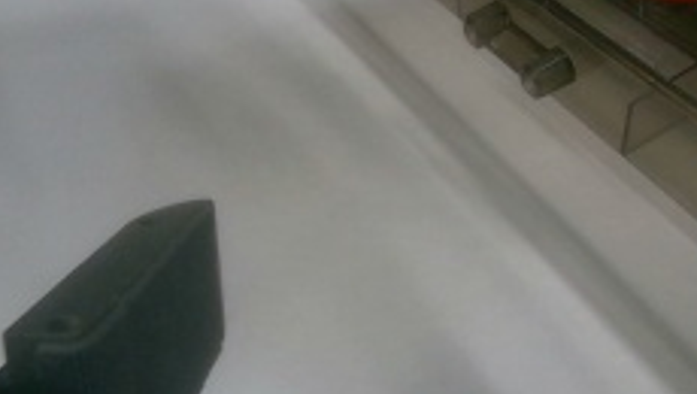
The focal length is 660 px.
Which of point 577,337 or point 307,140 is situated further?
point 307,140

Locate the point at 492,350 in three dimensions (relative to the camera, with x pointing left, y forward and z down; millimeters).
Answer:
(-37, 165, 39)

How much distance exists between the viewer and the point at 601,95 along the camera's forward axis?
15.7cm

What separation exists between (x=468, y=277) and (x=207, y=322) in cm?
10.1

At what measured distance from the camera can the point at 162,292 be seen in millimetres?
81

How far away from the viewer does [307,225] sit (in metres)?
0.20

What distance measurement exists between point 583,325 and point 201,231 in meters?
0.11

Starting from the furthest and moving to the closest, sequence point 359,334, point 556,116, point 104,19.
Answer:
point 104,19, point 556,116, point 359,334

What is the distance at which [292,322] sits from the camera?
0.584 feet

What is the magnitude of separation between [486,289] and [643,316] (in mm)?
41

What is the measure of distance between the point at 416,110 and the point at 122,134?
0.10 meters

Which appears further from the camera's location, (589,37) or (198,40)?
(198,40)

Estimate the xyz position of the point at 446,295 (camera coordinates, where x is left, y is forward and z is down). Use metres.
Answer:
(-0.027, 0.177, 0.027)

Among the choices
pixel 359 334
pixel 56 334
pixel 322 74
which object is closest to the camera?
pixel 56 334

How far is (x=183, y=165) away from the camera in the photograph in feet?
0.73

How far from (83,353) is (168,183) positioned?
15.6 centimetres

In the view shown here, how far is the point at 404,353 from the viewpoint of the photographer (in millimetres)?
168

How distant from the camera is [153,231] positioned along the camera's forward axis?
0.292 ft

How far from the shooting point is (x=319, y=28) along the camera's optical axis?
261 millimetres

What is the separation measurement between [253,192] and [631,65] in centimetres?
11.8

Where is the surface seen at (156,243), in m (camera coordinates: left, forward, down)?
(0.024, 0.085, 0.006)

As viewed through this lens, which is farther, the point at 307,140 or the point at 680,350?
the point at 307,140

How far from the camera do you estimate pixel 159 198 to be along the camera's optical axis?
0.21 meters
